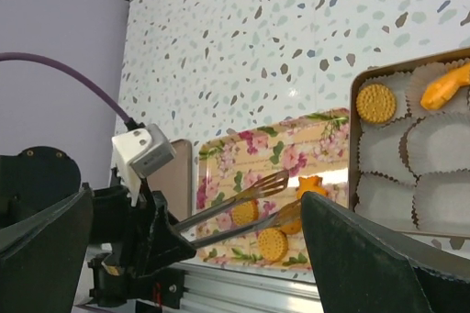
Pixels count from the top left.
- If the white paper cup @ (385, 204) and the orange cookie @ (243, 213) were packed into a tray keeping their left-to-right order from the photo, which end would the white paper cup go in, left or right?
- Right.
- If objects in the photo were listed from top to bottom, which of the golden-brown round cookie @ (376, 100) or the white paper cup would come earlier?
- The golden-brown round cookie.
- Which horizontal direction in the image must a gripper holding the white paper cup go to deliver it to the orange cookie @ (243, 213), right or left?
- Left.
